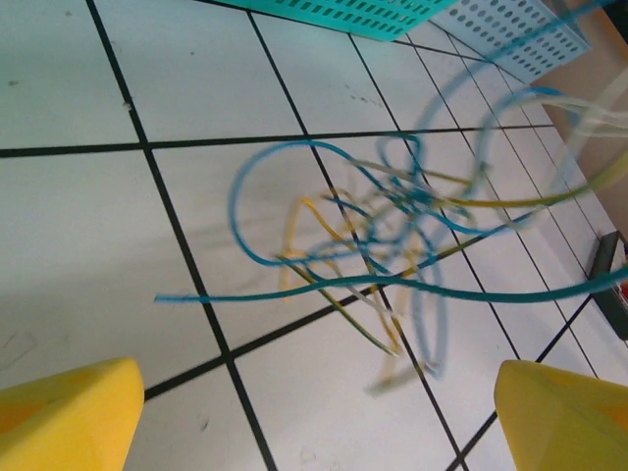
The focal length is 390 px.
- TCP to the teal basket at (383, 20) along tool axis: 28.3 cm
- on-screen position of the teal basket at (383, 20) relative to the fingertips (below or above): above
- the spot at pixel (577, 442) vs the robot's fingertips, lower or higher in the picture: lower
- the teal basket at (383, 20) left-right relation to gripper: right
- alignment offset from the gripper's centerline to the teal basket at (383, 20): 5.3 cm right; 9.1 cm up
